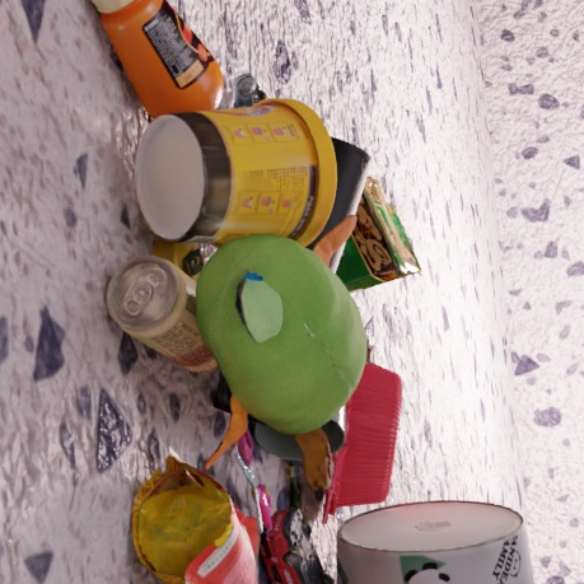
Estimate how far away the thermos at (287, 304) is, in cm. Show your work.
Edge pixels: (280, 237), (281, 433)
Actual span parallel to the image plane ≈ 16.3 cm
Span in pixels = √((281 - 280)² + (433 - 237)²) = 196 px
Focal length ≈ 1170 px
Depth = focal length × actual span / span in pixels = 1170 × 16.3 / 196 = 97.3 cm
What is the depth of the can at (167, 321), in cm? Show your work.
Edge pixels: (104, 297), (215, 360)
Actual span parallel to the image plane ≈ 9.3 cm
Span in pixels = √((215 - 104)² + (360 - 297)²) = 128 px
Depth = focal length × actual span / span in pixels = 1170 × 9.3 / 128 = 85.0 cm
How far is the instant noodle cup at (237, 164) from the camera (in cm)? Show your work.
Edge pixels: (134, 175), (339, 175)
Actual span parallel to the image plane ≈ 15.5 cm
Span in pixels = 339 - 134 = 205 px
Depth = focal length × actual span / span in pixels = 1170 × 15.5 / 205 = 88.5 cm
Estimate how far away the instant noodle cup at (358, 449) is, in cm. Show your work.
Edge pixels: (376, 364), (349, 507)
Actual span parallel to the image plane ≈ 15.0 cm
Span in pixels = √((376 - 349)² + (507 - 364)²) = 146 px
Depth = focal length × actual span / span in pixels = 1170 × 15.0 / 146 = 120.2 cm
